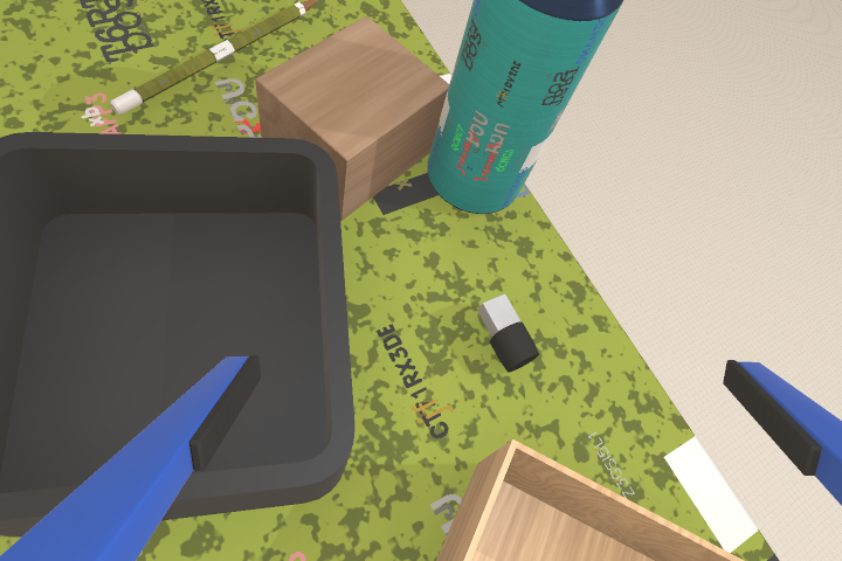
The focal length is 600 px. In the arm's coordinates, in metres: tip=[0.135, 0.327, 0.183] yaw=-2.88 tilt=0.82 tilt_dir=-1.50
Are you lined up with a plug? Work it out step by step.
Plug: pixel (508, 333)
Spot straight below the gripper: (401, 474)
Offset right in the picture ≈ 0.044 m
Offset up in the picture ≈ 0.061 m
Picture right, in the arm's axes = (cos(yaw), sin(yaw)) = (cos(-2.88), sin(-2.88)) = (-0.966, -0.259)
Picture up, in the arm's axes = (-sin(yaw), cos(yaw)) = (0.259, -0.966)
Move = offset right * picture right + offset up * picture up = 0.044 * (-0.966, -0.259) + 0.061 * (0.259, -0.966) = (-0.027, -0.070) m
New position = tip + move = (0.135, 0.327) + (-0.027, -0.070) = (0.108, 0.257) m
Length of the move = sqrt((-0.027)^2 + (-0.070)^2) = 0.075 m
Lined up (within 0.02 m)? 0.075 >= 0.02, so no
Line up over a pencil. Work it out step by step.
Pencil: pixel (208, 57)
Spot straight below the gripper: (401, 474)
Offset right in the picture ≈ -0.114 m
Offset up in the picture ≈ 0.210 m
Picture right, in the arm's axes = (cos(yaw), sin(yaw)) = (cos(-2.88), sin(-2.88)) = (-0.966, -0.259)
Picture up, in the arm's axes = (-sin(yaw), cos(yaw)) = (0.259, -0.966)
Move = offset right * picture right + offset up * picture up = -0.114 * (-0.966, -0.259) + 0.210 * (0.259, -0.966) = (0.165, -0.173) m
New position = tip + move = (0.135, 0.327) + (0.165, -0.173) = (0.300, 0.154) m
Length of the move = sqrt(0.165^2 + (-0.173)^2) = 0.239 m
Lined up to begin with (within 0.02 m)? 0.239 >= 0.02, so no
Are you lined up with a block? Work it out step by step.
Block: pixel (356, 106)
Spot straight below the gripper: (401, 474)
Offset right in the picture ≈ -0.034 m
Offset up in the picture ≈ 0.151 m
Picture right, in the arm's axes = (cos(yaw), sin(yaw)) = (cos(-2.88), sin(-2.88)) = (-0.966, -0.259)
Picture up, in the arm's axes = (-sin(yaw), cos(yaw)) = (0.259, -0.966)
Move = offset right * picture right + offset up * picture up = -0.034 * (-0.966, -0.259) + 0.151 * (0.259, -0.966) = (0.072, -0.137) m
New position = tip + move = (0.135, 0.327) + (0.072, -0.137) = (0.207, 0.190) m
Length of the move = sqrt(0.072^2 + (-0.137)^2) = 0.155 m
Lined up (within 0.02 m)? 0.155 >= 0.02, so no
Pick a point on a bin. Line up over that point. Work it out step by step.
Bin: pixel (143, 314)
Spot straight below the gripper: (401, 474)
Offset right in the picture ≈ -0.114 m
Offset up in the picture ≈ 0.061 m
Picture right, in the arm's axes = (cos(yaw), sin(yaw)) = (cos(-2.88), sin(-2.88)) = (-0.966, -0.259)
Picture up, in the arm's axes = (-sin(yaw), cos(yaw)) = (0.259, -0.966)
Move = offset right * picture right + offset up * picture up = -0.114 * (-0.966, -0.259) + 0.061 * (0.259, -0.966) = (0.126, -0.029) m
New position = tip + move = (0.135, 0.327) + (0.126, -0.029) = (0.261, 0.298) m
Length of the move = sqrt(0.126^2 + (-0.029)^2) = 0.129 m
Lined up to begin with (within 0.02 m)? 0.129 >= 0.02, so no
